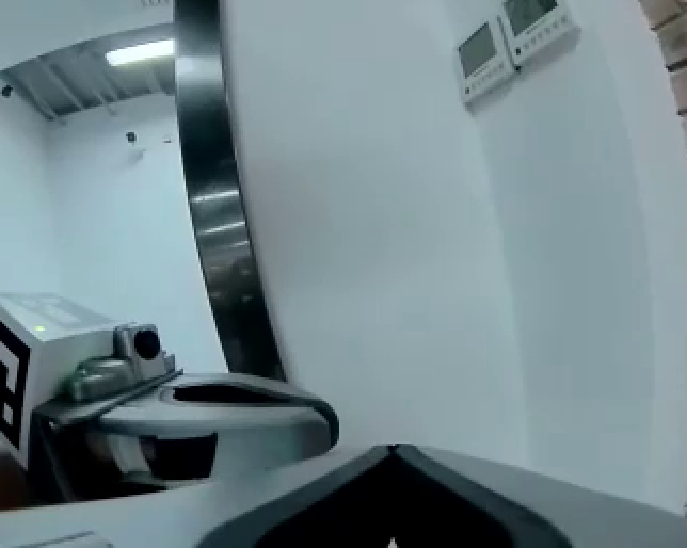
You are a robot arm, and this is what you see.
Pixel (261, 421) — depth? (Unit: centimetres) approximately 12.9 centimetres
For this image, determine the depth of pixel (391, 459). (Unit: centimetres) approximately 9.5 centimetres
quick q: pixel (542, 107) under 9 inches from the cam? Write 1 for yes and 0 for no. 0
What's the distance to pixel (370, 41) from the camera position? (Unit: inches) approximately 14.4 inches
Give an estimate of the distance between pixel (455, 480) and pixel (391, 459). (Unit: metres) approximately 0.027 metres
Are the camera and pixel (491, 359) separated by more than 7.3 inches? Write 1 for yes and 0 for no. 1
